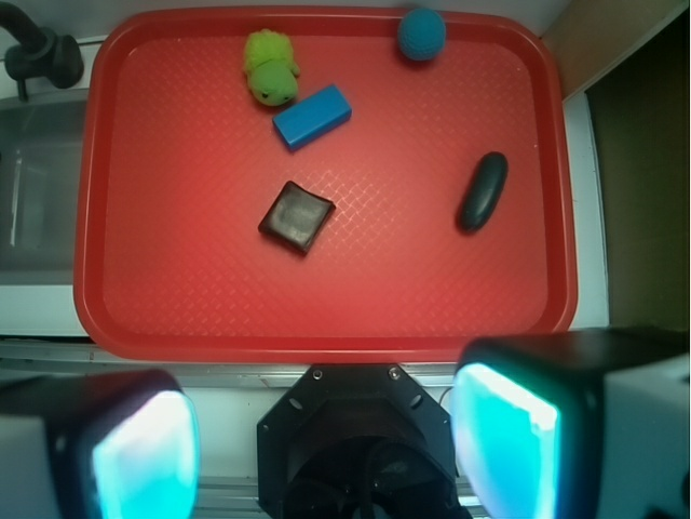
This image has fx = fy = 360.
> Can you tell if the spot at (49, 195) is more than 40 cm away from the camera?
No
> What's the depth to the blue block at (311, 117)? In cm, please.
Approx. 28.5 cm
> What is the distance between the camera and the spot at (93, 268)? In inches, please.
Approx. 11.0 in
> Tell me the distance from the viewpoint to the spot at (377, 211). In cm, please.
Approx. 29.7 cm
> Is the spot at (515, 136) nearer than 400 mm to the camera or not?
Yes
